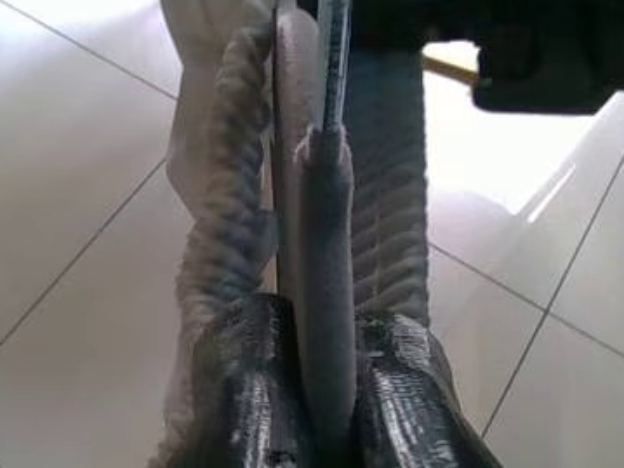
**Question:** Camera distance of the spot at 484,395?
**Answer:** About 95.1 cm.

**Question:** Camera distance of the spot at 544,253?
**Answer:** About 107.0 cm.

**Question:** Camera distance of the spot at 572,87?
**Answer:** About 15.7 cm.

